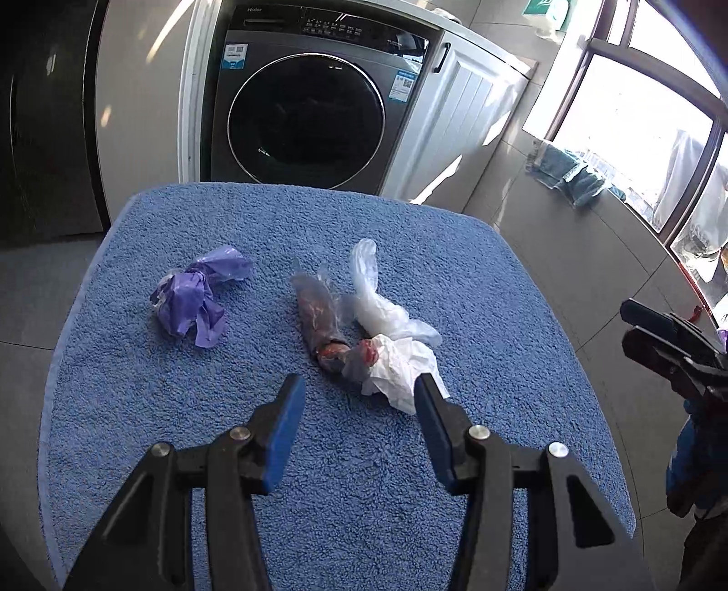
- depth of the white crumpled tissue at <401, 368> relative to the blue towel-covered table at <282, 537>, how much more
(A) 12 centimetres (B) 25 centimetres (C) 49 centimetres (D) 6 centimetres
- D
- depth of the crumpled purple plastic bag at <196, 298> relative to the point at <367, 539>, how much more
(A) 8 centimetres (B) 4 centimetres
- B
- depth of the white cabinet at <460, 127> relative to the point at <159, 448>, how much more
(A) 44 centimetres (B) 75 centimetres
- B
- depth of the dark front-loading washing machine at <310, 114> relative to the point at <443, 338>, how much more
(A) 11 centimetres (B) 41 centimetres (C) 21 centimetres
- B
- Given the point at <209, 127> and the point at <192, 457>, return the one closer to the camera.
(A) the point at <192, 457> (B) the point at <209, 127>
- A
